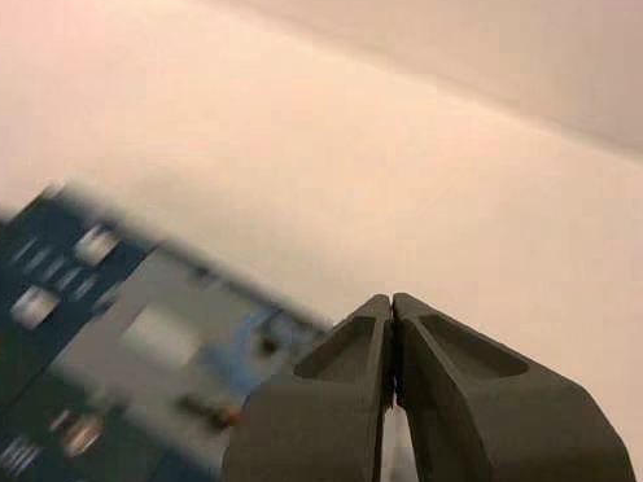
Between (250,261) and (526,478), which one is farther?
(250,261)

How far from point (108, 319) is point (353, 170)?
251 millimetres

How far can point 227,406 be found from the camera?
35.2 cm

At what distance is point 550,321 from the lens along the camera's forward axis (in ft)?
1.384

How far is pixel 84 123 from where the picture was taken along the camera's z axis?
0.581 metres

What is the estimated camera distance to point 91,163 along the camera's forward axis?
54.9 centimetres

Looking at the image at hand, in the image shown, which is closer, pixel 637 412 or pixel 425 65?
pixel 637 412

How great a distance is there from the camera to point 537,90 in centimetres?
52.4

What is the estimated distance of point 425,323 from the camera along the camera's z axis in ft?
0.379

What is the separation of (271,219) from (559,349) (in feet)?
0.853

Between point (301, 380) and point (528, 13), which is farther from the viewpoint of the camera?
point (528, 13)

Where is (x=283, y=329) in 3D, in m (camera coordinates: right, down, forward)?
(-0.025, 0.060, 0.381)

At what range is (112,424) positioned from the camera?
0.348 metres

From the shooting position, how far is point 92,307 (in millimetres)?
392

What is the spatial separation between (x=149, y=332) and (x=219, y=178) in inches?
7.46

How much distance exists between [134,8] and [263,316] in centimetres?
50.7

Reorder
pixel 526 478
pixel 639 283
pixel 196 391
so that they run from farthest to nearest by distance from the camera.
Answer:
1. pixel 639 283
2. pixel 196 391
3. pixel 526 478

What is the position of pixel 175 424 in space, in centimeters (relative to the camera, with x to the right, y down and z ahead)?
(-8.8, 11.1, 34.7)

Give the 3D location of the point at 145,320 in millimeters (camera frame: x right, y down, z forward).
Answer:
(-118, 54, 387)

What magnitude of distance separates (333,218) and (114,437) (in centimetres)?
24.2

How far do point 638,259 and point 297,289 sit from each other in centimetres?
28.9

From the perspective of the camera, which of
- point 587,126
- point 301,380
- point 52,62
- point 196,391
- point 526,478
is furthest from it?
point 52,62

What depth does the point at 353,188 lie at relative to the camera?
509 millimetres
